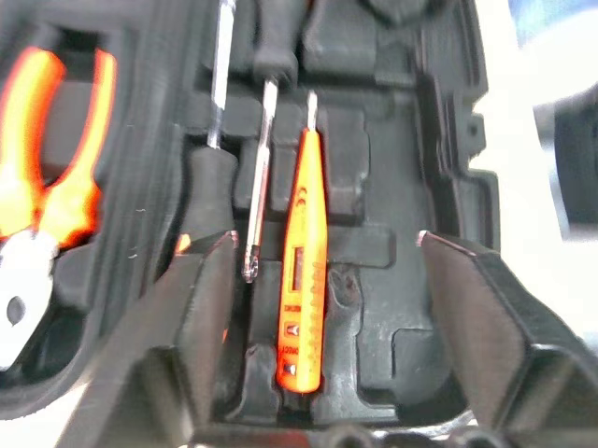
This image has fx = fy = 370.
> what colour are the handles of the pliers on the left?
orange
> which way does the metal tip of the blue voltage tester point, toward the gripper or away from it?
the tester is actually orange, and its tip points away from the gripper.
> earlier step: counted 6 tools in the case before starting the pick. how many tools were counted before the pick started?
6 tools
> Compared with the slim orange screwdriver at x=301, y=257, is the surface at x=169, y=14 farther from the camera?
yes
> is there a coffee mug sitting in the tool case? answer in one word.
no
